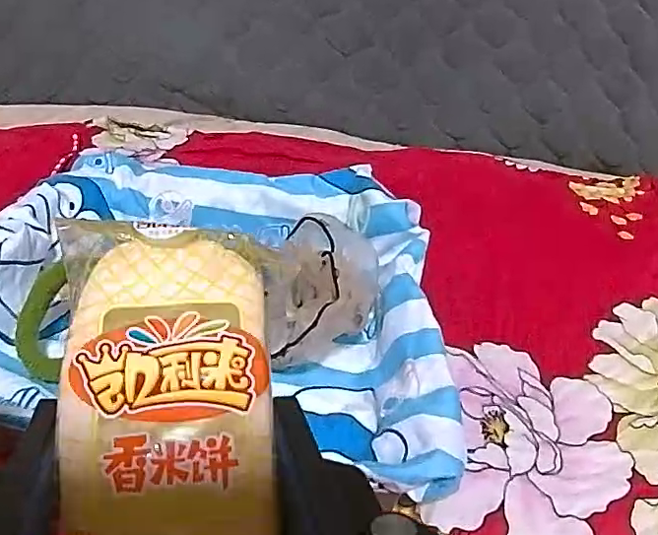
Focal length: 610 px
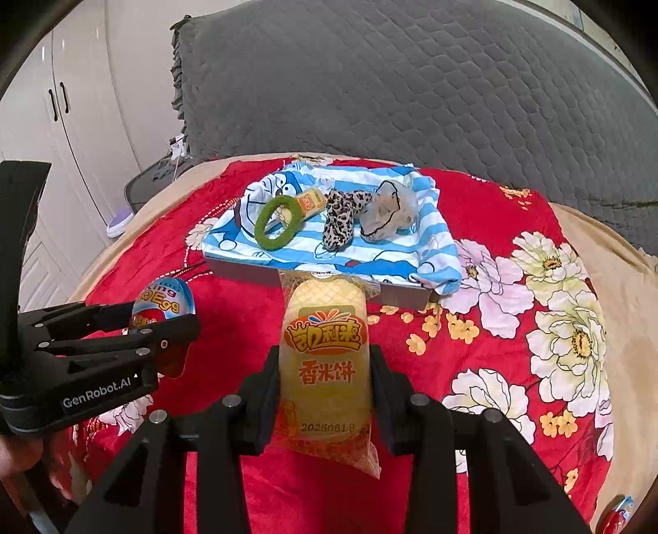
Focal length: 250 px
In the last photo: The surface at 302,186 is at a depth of 44 centimeters.
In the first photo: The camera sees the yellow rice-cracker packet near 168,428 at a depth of 10 centimeters.
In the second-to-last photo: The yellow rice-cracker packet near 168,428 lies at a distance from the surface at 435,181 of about 49 centimeters.
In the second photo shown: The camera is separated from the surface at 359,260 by 33 centimeters.
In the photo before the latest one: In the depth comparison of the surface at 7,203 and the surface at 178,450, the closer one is the surface at 178,450.
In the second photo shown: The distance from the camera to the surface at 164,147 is 105 centimeters.
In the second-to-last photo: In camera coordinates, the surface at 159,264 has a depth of 12 centimeters.
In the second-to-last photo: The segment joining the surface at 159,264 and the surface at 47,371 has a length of 29 centimeters.
